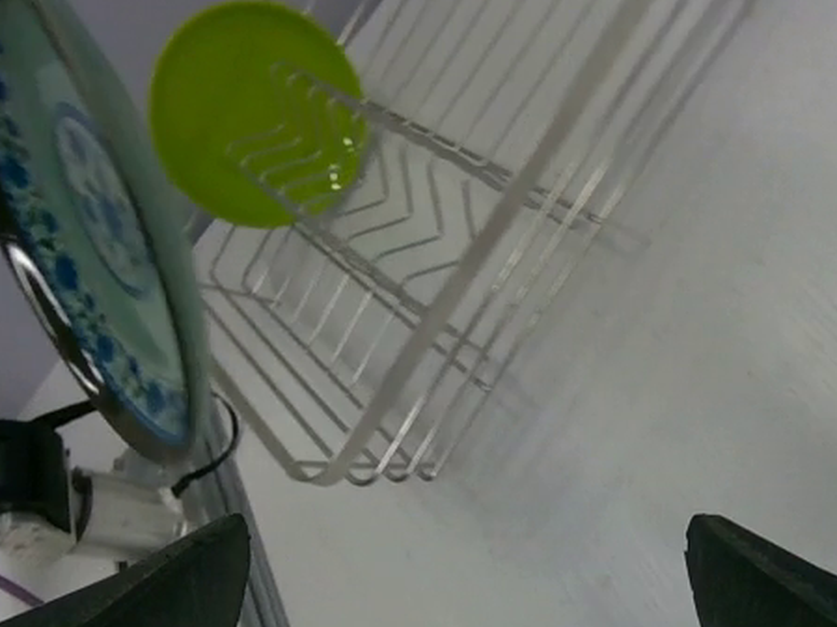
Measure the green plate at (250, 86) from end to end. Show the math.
Physical size ≈ 14.9 cm
Endpoints: (257, 0), (257, 226)
Size in the image = 226 - 0 = 226 px
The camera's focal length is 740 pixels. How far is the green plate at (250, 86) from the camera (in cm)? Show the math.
Depth = focal length * physical size / size in the image = 740 * 14.9 / 226 = 48.8 cm
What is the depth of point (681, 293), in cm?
37.6
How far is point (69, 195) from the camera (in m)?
0.225
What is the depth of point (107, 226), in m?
0.233
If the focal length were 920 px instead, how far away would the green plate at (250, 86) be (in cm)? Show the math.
Depth = focal length * physical size / size in the image = 920 * 14.9 / 226 = 60.7 cm
